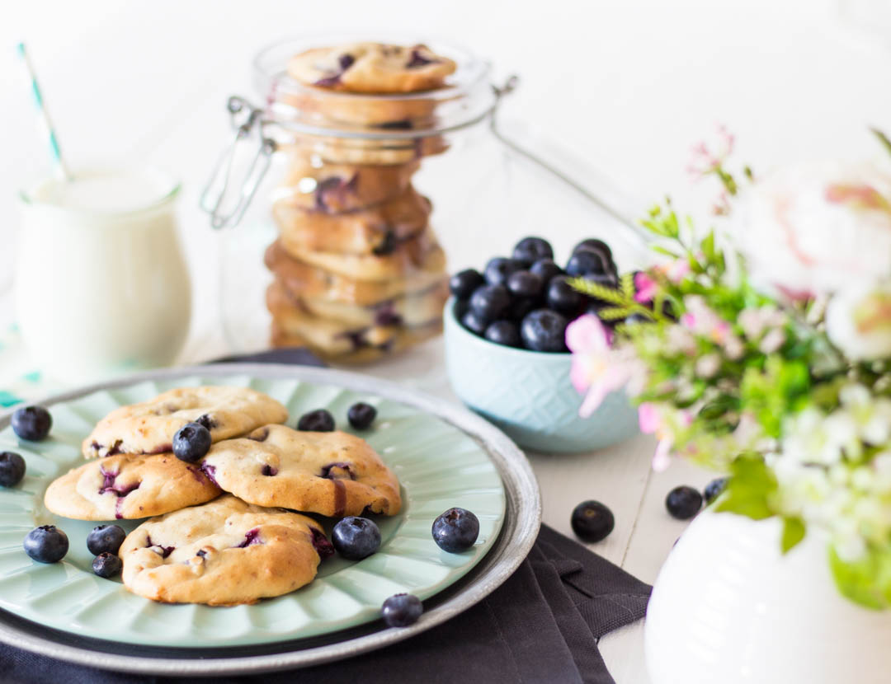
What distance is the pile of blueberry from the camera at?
Looks like 71.9 cm.
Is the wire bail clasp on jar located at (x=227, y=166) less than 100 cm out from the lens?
Yes
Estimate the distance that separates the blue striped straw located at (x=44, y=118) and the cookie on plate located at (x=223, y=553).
My estimate is 31.0 cm.
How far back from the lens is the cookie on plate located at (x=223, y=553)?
Close to 57.9 cm.
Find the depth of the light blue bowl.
The light blue bowl sits about 71.6 cm away.
